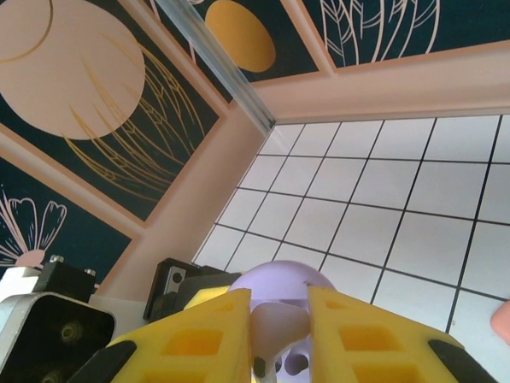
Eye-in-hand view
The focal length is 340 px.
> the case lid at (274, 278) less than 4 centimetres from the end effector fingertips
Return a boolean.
True
